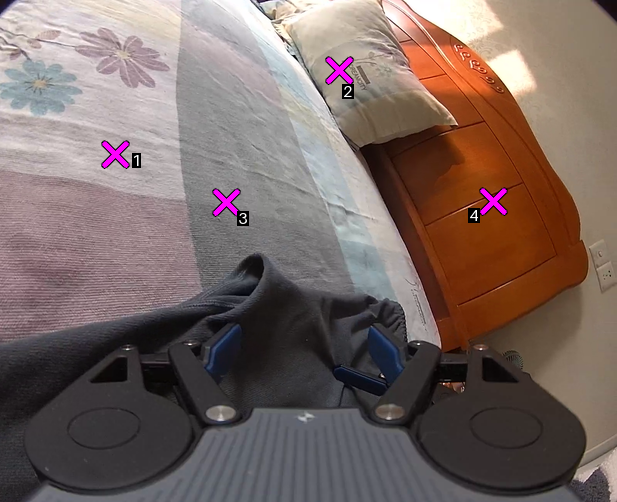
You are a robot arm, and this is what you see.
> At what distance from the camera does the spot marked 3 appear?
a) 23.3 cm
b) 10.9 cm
a) 23.3 cm
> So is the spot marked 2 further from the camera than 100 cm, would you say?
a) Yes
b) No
b) No
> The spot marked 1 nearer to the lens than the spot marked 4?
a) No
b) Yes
b) Yes
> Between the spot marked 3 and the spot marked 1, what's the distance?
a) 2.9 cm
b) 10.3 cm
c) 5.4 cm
b) 10.3 cm
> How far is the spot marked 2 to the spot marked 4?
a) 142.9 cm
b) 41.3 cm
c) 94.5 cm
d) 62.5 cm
d) 62.5 cm
